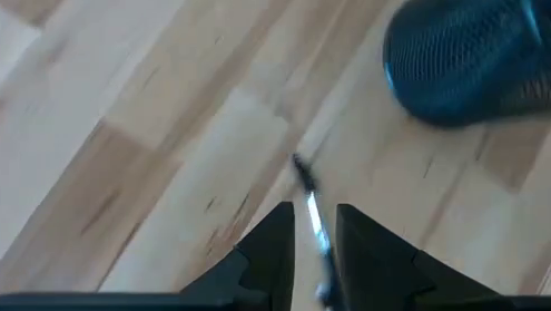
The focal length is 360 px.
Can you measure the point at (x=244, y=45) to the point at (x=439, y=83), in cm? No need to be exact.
~10 cm
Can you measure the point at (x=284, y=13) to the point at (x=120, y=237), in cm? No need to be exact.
~14 cm
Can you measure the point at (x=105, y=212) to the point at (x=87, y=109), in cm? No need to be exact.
~5 cm
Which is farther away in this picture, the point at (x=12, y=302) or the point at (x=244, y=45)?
The point at (x=244, y=45)
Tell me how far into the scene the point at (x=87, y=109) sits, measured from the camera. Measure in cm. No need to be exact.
~17 cm
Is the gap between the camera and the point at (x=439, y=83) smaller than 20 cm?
Yes
